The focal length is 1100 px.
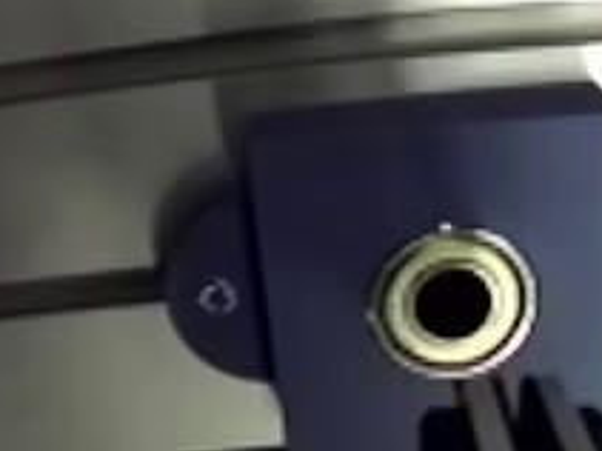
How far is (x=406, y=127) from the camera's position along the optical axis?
21.0cm

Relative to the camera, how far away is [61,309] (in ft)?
0.815

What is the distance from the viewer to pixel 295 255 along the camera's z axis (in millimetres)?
215

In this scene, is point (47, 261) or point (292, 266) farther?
point (47, 261)

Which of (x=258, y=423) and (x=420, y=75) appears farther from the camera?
(x=258, y=423)

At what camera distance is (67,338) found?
0.249 m

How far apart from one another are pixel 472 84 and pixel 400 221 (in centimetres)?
3.7

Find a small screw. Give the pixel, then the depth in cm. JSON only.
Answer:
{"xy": [223, 292], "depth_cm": 23.6}

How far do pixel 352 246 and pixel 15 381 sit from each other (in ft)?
0.304

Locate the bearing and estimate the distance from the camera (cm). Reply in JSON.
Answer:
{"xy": [400, 303], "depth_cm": 21.9}

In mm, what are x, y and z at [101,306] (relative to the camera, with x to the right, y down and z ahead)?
(-46, 18, 248)

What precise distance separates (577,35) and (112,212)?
108 millimetres

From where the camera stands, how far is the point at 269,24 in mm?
223

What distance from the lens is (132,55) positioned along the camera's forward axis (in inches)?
9.08

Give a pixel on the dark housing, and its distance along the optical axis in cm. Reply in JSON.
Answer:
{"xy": [543, 198], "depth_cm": 21.3}

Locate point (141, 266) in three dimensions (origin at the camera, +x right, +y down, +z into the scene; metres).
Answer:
(-0.036, 0.009, 0.248)

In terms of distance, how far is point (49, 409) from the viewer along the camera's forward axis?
256 millimetres

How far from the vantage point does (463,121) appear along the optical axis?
209mm

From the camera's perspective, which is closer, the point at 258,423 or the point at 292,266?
the point at 292,266

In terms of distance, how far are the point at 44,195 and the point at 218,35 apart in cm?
5.1
